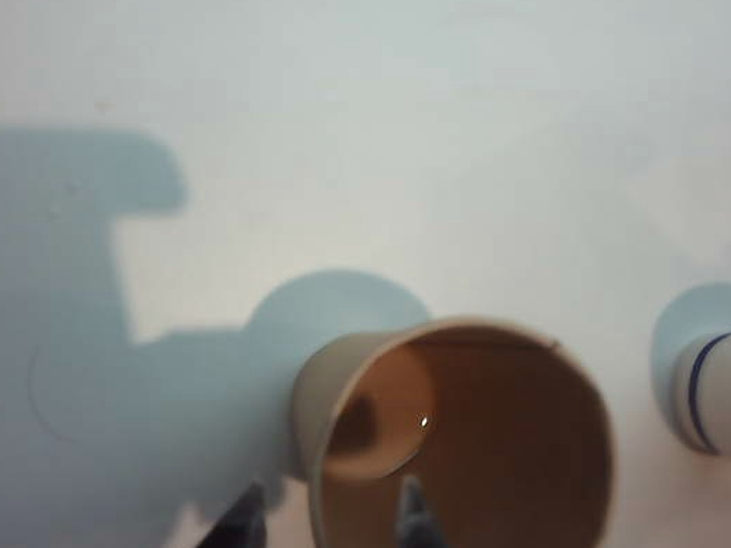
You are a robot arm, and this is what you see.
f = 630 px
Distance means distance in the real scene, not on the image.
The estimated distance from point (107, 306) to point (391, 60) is 5.4 inches.
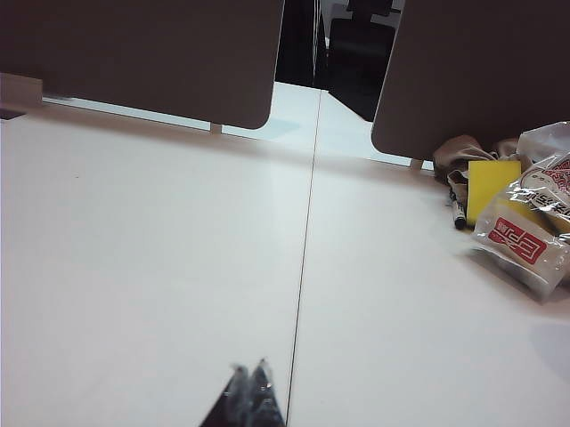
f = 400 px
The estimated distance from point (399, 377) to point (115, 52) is 28.4 inches.
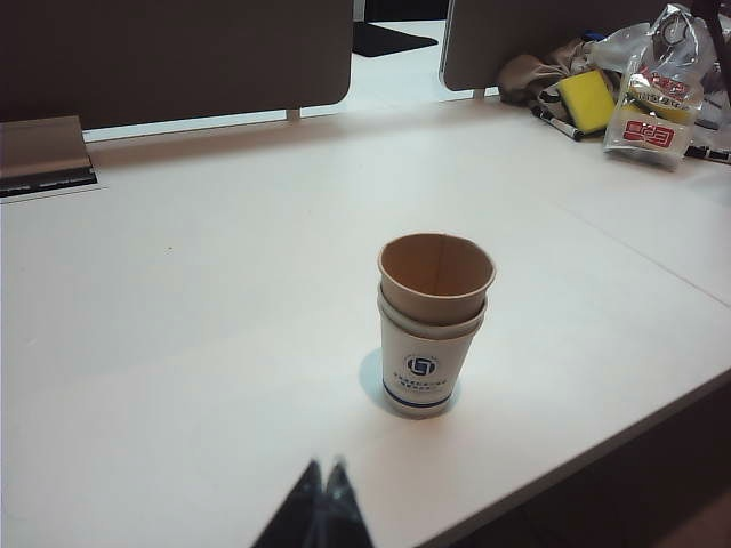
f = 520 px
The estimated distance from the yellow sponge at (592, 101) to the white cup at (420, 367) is 29.1 inches.
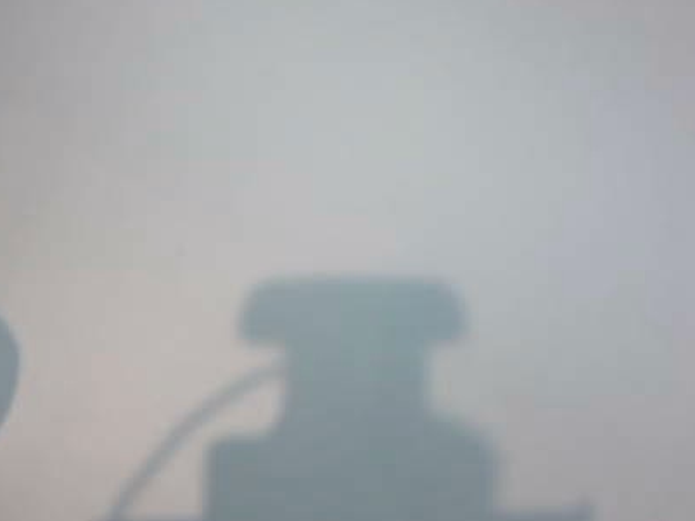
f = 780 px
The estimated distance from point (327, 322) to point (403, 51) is 5.0 inches.
